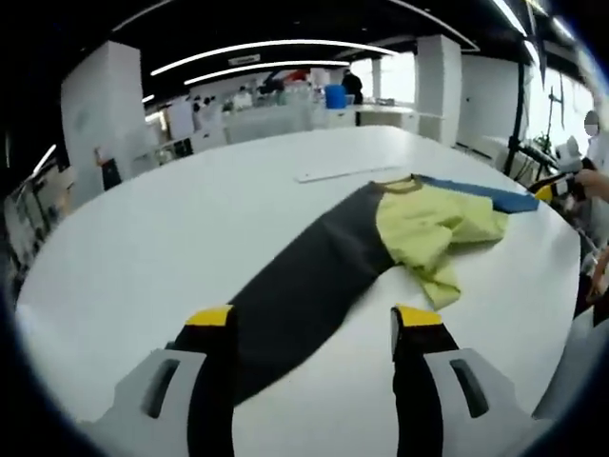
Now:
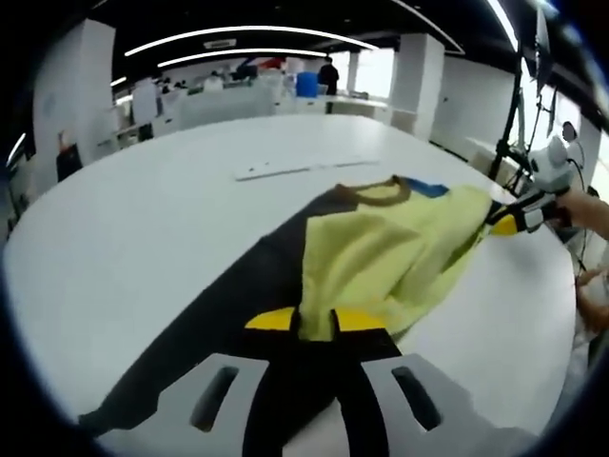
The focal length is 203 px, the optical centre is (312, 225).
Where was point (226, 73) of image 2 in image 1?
[254, 88]
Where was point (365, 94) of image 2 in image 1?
[391, 101]
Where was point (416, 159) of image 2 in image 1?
[434, 161]
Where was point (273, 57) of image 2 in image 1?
[297, 69]
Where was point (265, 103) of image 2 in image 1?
[301, 119]
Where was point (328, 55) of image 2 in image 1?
[351, 64]
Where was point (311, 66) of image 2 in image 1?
[336, 75]
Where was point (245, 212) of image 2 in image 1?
[308, 203]
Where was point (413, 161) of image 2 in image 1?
[431, 163]
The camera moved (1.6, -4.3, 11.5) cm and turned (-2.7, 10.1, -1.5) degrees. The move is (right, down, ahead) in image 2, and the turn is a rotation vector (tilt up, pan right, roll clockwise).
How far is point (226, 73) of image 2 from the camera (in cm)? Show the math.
Same point in image 1: (254, 88)
Lens distortion: too large to triangulate
Depth by eye ≈ 383.5 cm
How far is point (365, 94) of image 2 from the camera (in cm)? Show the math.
Same point in image 1: (391, 101)
Lens distortion: too large to triangulate
Depth by eye ≈ 355.5 cm
